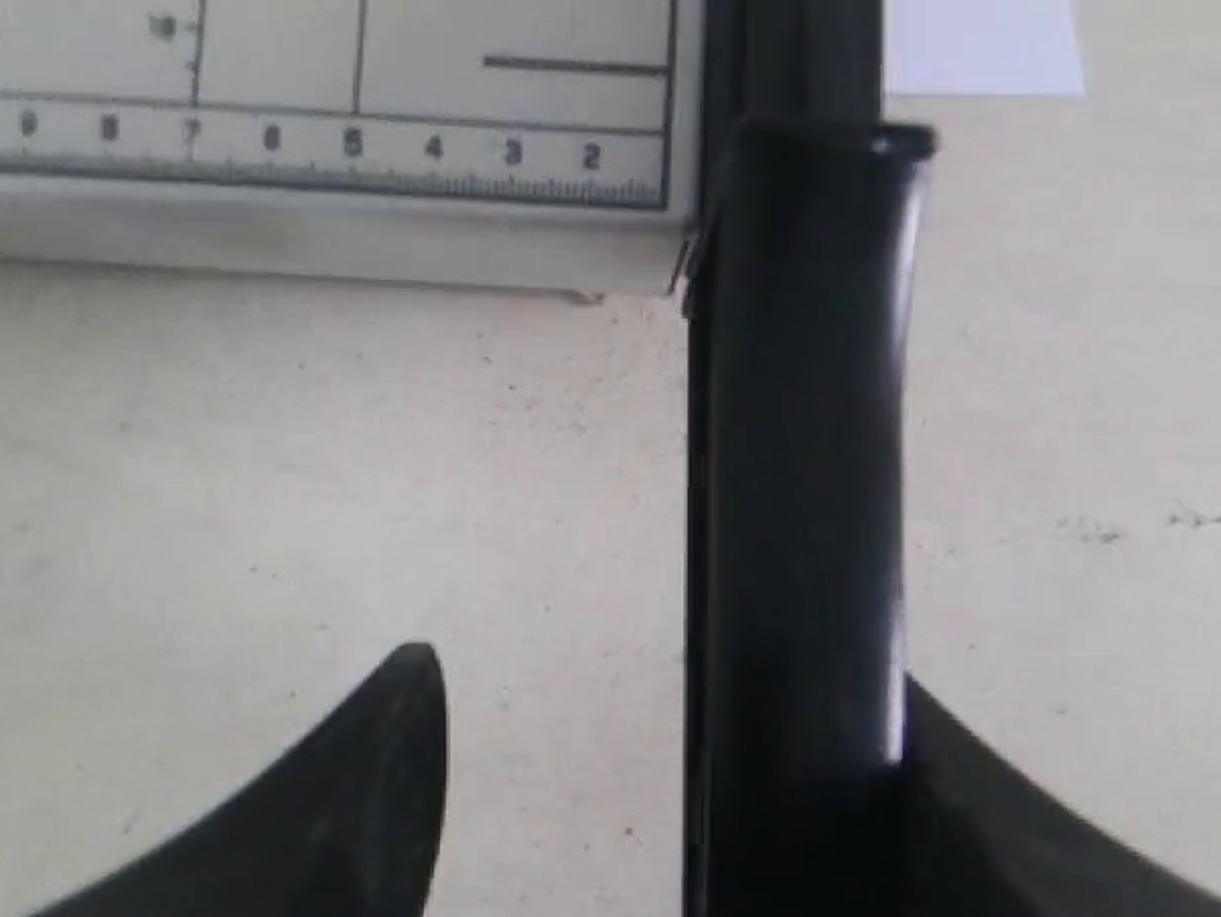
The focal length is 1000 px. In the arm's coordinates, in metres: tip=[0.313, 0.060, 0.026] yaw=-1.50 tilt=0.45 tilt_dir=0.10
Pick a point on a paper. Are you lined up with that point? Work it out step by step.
Paper: at (948, 45)
Going straight down, the gripper lands at: (629, 666)
Offset right in the image ≈ 0.050 m
Offset up in the image ≈ 0.104 m
Image right, in the arm's axes = (cos(yaw), sin(yaw)) = (cos(-1.50), sin(-1.50)) = (0.071, -0.997)
Image up, in the arm's axes = (-sin(yaw), cos(yaw)) = (0.997, 0.071)
Move = offset right × image right + offset up × image up = 0.050 × (0.071, -0.997) + 0.104 × (0.997, 0.071) = (0.107, -0.042) m
New position = tip + move = (0.313, 0.060) + (0.107, -0.042) = (0.420, 0.018) m
Length of the move = √(0.107² + (-0.042)²) = 0.115 m
Lined up (within 0.02 m)? 0.115 ≥ 0.02, so no
